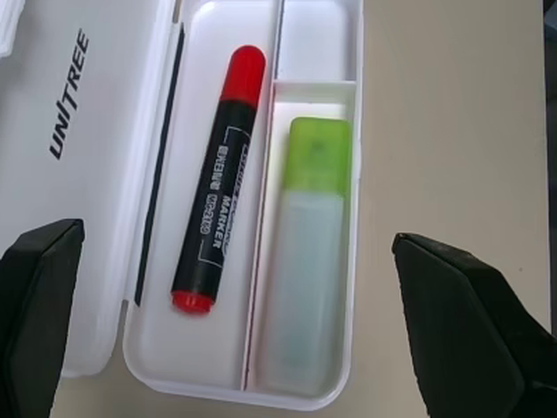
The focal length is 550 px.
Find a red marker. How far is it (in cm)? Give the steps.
Pixel: (205, 247)
Endpoints: (201, 175), (240, 185)
Size in the image = √((240 - 201)² + (185 - 175)²) = 40 px
Actual size ≈ 1.7 cm
Depth = focal length × actual size / size in the image = 550 × 1.7 / 40 = 23.4 cm
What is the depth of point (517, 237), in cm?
21.8
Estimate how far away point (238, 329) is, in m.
0.219
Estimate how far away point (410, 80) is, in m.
0.250
